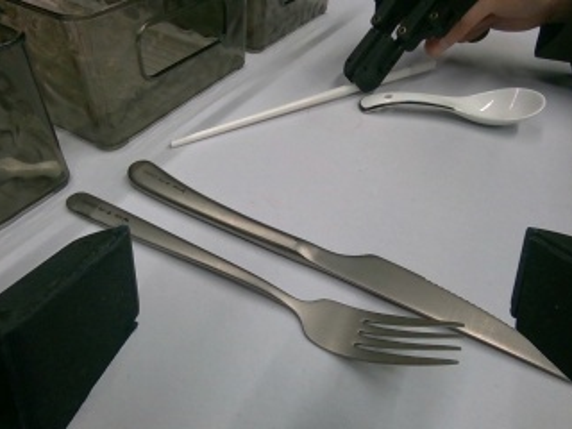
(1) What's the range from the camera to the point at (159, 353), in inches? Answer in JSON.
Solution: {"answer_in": 6.0}
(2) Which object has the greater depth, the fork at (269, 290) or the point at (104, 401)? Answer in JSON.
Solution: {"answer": "fork at (269, 290)"}
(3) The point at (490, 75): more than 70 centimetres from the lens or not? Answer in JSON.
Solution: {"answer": false}
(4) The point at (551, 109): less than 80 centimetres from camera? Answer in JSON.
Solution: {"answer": true}
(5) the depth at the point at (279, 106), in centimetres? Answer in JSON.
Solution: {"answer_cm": 27.6}
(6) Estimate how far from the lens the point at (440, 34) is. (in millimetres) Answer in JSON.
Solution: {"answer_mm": 280}
